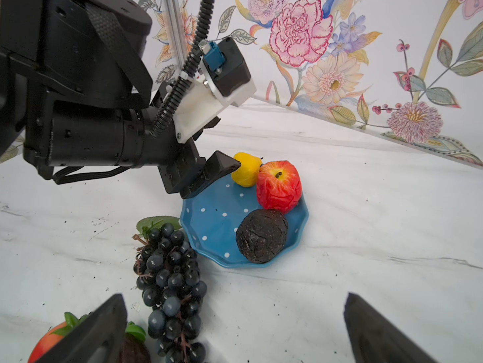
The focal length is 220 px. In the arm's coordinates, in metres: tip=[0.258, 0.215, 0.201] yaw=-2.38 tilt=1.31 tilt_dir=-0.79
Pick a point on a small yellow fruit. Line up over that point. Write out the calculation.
Small yellow fruit: at (245, 177)
Spot straight below the gripper: below the picture
Offset right in the picture ≈ 0.005 m
Offset up in the picture ≈ 0.241 m
Picture right, in the arm's axes = (cos(yaw), sin(yaw)) = (cos(-2.38), sin(-2.38)) = (-0.724, -0.690)
Picture up, in the arm's axes = (-sin(yaw), cos(yaw)) = (0.690, -0.724)
Move = offset right × picture right + offset up × picture up = 0.005 × (-0.724, -0.690) + 0.241 × (0.690, -0.724) = (0.163, -0.178) m
Target = tip + move = (0.258, 0.215) + (0.163, -0.178) = (0.421, 0.037) m
Distance to move = √(0.163² + (-0.178)²) = 0.241 m
Lined up before moving (within 0.02 m)? 0.241 ≥ 0.02, so no
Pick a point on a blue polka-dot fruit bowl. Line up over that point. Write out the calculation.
Blue polka-dot fruit bowl: at (214, 212)
Spot straight below the gripper: below the picture
Offset right in the picture ≈ -0.048 m
Offset up in the picture ≈ 0.205 m
Picture right, in the arm's axes = (cos(yaw), sin(yaw)) = (cos(-2.38), sin(-2.38)) = (-0.724, -0.690)
Picture up, in the arm's axes = (-sin(yaw), cos(yaw)) = (0.690, -0.724)
Move = offset right × picture right + offset up × picture up = -0.048 × (-0.724, -0.690) + 0.205 × (0.690, -0.724) = (0.176, -0.115) m
Target = tip + move = (0.258, 0.215) + (0.176, -0.115) = (0.434, 0.100) m
Distance to move = √(0.176² + (-0.115)²) = 0.210 m
Lined up before moving (within 0.02 m)? 0.210 ≥ 0.02, so no
